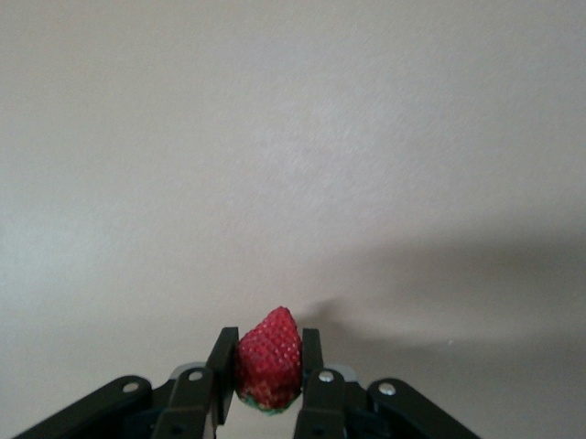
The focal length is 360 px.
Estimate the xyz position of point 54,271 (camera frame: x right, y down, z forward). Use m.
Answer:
(-0.160, 0.034, 0.234)

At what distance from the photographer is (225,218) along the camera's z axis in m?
0.193

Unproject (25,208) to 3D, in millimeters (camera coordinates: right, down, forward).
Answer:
(-184, -9, 239)

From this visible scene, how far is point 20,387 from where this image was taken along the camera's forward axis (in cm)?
24.9

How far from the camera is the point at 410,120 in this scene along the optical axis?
0.162m

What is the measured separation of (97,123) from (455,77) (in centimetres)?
20.2

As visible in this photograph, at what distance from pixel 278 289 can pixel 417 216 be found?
0.078 meters

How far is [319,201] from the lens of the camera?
0.177m

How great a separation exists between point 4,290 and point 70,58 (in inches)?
6.63

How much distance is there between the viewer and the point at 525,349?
15.2cm

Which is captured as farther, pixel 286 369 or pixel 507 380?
pixel 507 380

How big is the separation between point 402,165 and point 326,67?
0.061 metres

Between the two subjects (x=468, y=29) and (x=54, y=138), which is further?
(x=54, y=138)

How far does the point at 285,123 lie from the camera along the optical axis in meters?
0.180

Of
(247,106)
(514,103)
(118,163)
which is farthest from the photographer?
(118,163)

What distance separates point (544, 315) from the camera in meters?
0.149

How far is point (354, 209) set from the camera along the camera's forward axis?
17.2 centimetres

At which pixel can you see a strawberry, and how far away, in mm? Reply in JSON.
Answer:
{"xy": [268, 358], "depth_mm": 126}
